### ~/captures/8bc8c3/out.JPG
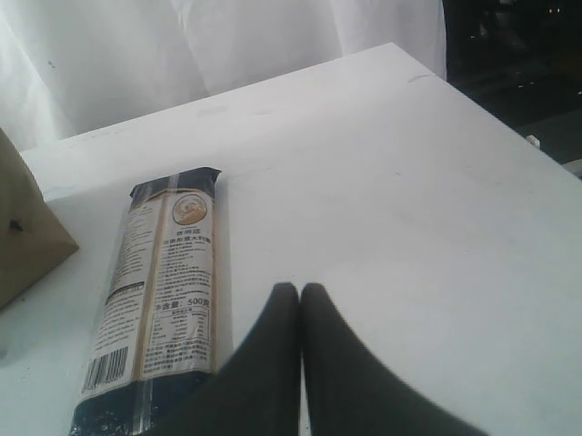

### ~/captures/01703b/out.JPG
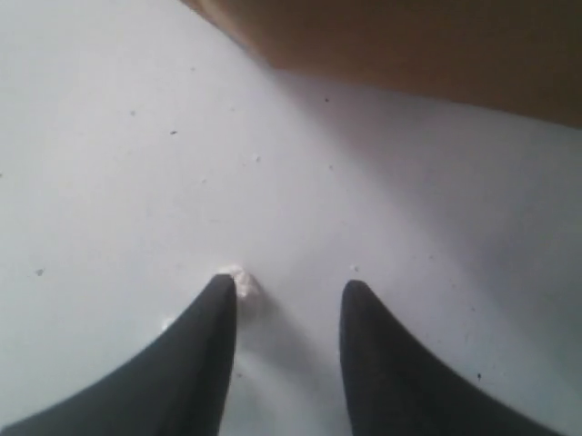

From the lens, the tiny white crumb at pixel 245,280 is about 14.0 centimetres away.
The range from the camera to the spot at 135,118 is 14.8 centimetres.
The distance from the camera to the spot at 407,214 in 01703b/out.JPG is 14.1 centimetres.
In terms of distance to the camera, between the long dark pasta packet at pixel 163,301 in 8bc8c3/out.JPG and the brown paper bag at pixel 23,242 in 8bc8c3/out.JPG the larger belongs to the brown paper bag.
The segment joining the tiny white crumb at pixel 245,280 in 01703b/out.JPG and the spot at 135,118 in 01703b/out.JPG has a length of 6.4 centimetres.
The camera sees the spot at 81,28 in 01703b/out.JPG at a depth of 15.3 centimetres.
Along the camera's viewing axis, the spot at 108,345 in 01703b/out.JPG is 13.9 centimetres out.
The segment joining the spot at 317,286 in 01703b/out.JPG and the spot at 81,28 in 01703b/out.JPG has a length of 11.7 centimetres.
